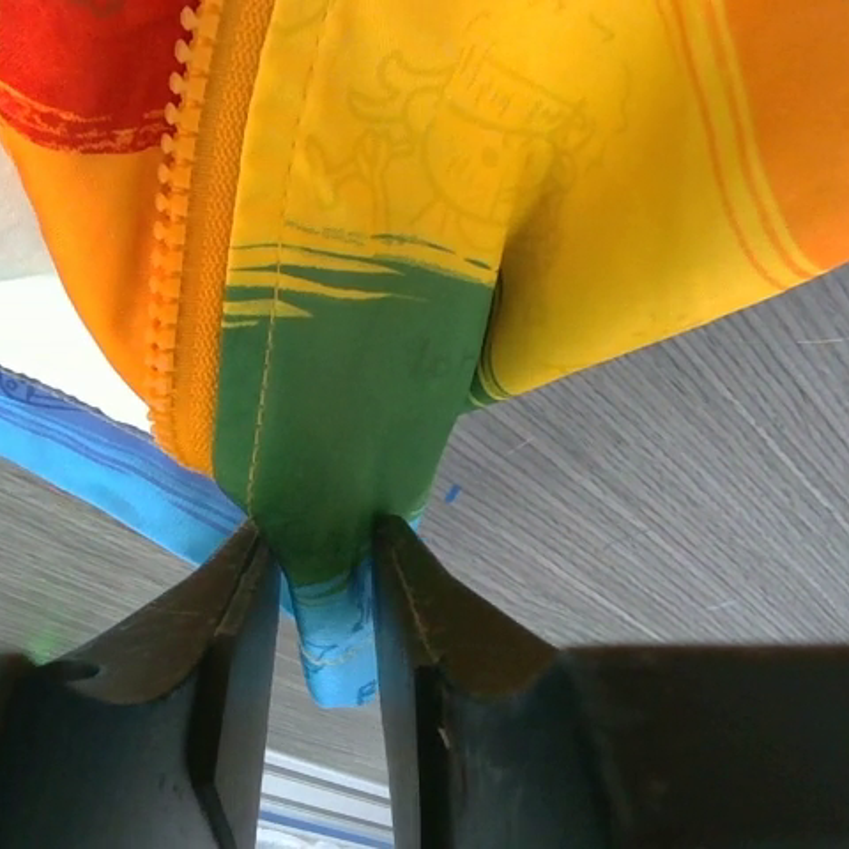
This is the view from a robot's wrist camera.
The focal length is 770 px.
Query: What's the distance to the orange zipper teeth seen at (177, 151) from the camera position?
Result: About 8.6 cm from the camera.
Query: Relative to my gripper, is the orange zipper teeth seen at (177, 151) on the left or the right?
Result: Left, judging by the image.
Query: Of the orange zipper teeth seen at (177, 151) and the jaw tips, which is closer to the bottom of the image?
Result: The jaw tips are nearer the bottom of the image than the orange zipper teeth seen at (177, 151).
